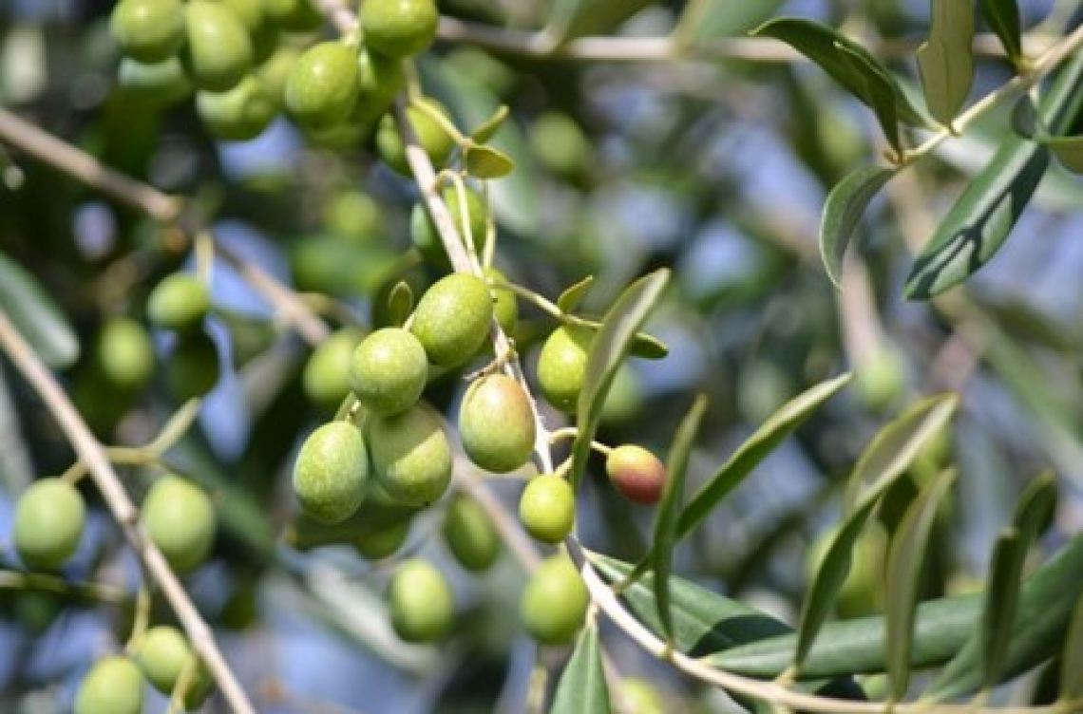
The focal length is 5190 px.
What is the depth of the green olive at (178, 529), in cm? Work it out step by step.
Edges: (151, 485), (209, 554)
Real span ≈ 1.9 cm
Span in pixels = √((209 - 151)² + (554 - 485)²) = 90 px
Depth = focal length · real span / span in pixels = 5190 · 1.9 / 90 = 109.6 cm
